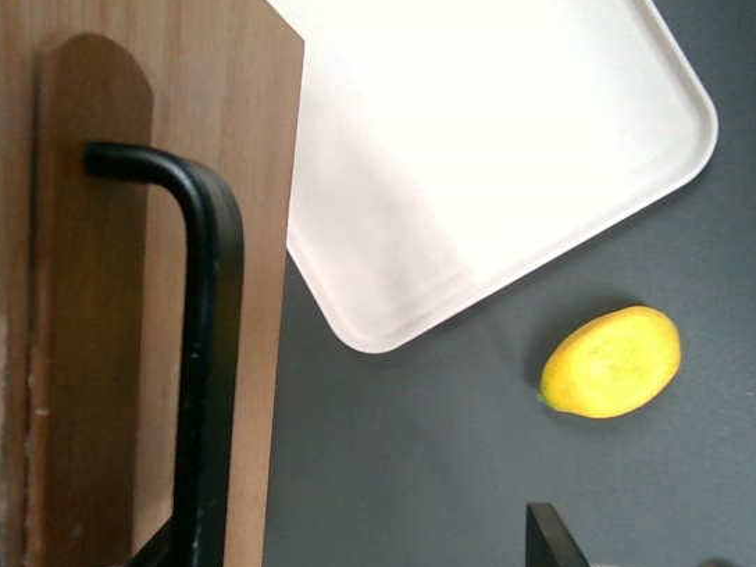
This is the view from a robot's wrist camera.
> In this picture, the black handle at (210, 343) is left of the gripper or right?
left
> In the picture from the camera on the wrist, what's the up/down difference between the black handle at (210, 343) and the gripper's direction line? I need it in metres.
up: 0.056 m
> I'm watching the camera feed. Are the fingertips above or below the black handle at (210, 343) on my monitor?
below
